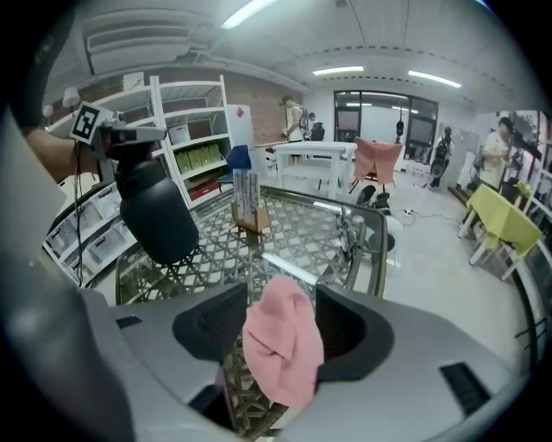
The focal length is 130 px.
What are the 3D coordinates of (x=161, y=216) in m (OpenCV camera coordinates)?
(-0.223, -0.010, 0.198)

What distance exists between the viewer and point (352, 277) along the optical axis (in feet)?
0.67

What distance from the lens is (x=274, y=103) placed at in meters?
2.91

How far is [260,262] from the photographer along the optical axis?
0.25 metres

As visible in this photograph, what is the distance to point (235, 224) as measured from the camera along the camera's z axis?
36.9 centimetres

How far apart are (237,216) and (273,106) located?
4123 mm

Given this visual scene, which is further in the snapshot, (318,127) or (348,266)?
(318,127)

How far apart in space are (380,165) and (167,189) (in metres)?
2.03

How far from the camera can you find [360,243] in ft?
0.84

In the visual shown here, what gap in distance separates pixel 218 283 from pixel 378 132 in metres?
5.44

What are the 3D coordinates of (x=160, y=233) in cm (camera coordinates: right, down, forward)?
(-23.2, 2.3, 20.3)

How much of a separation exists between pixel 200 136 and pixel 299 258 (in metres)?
2.73

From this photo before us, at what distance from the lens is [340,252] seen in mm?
251

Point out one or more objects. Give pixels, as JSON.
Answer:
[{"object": "bunched pink cloth", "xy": [281, 350]}]

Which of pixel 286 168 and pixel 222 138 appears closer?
pixel 286 168

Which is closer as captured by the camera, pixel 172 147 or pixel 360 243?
pixel 360 243

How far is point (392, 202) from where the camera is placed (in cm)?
159.1

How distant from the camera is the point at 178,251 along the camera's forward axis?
0.24 m
